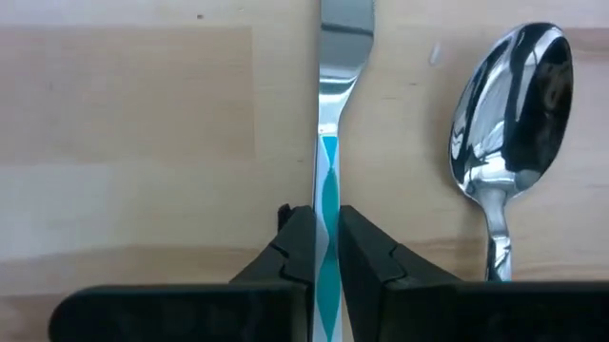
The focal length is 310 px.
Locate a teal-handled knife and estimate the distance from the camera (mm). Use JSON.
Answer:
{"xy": [337, 57], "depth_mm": 101}

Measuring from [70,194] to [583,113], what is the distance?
7.08 inches

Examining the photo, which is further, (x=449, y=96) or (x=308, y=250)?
(x=449, y=96)

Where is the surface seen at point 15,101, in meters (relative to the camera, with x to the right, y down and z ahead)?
(-0.089, -0.022, 0.095)

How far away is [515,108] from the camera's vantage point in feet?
0.30

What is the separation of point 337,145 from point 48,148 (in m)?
0.09

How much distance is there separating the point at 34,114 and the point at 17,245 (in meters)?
0.04

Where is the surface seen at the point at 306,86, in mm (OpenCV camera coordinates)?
(1, -28, 103)

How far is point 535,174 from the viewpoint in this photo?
3.93 inches

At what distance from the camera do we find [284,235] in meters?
0.08

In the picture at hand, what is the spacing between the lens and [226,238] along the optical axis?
4.13 inches

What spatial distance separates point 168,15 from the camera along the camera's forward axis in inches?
3.81

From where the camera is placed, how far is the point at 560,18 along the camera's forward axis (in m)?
0.11

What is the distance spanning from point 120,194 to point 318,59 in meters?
0.08

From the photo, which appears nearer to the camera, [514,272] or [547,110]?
[547,110]

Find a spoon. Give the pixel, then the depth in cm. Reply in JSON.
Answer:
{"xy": [510, 95], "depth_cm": 8.9}

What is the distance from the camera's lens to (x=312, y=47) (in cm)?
10.2

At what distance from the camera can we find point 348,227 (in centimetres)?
8.6
